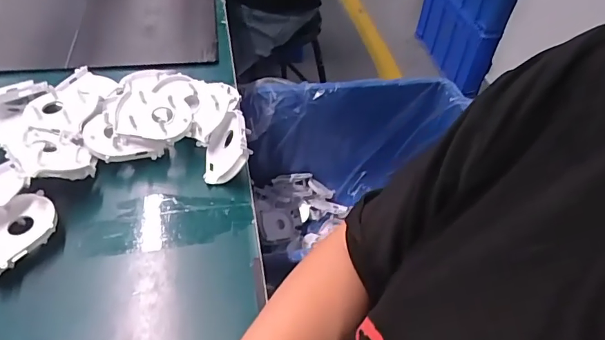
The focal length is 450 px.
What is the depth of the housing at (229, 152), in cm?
51.9
